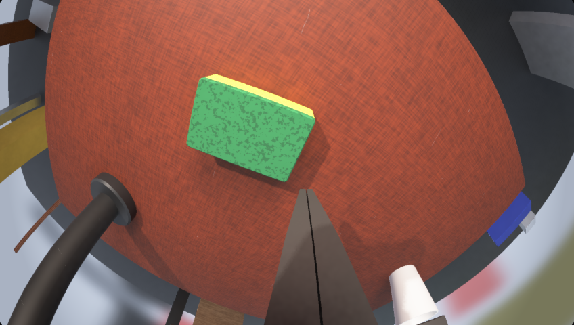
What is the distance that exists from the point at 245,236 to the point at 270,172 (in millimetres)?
127

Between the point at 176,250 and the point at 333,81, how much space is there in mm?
332

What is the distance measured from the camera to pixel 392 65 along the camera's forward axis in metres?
0.14

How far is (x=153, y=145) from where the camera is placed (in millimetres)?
190

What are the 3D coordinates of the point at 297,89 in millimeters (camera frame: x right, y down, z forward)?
(9, -60, 160)

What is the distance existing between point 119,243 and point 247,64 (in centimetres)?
43.4

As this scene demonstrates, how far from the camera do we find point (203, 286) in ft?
1.11

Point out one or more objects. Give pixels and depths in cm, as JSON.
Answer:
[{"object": "sponge", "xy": [248, 126], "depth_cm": 14.6}, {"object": "cup", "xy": [410, 297], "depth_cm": 22.3}]

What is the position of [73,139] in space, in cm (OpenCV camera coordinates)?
(-33.1, -3.6, 19.0)

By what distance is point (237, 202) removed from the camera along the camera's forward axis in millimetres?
219

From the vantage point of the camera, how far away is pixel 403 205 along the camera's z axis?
21.3 cm

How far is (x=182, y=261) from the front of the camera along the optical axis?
0.30 metres

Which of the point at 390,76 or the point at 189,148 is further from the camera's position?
the point at 189,148

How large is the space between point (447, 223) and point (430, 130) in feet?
0.55

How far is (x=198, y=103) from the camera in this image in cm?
13.8

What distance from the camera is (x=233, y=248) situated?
0.26 m

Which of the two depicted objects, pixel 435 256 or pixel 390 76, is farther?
pixel 435 256

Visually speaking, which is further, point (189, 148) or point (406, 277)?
point (406, 277)
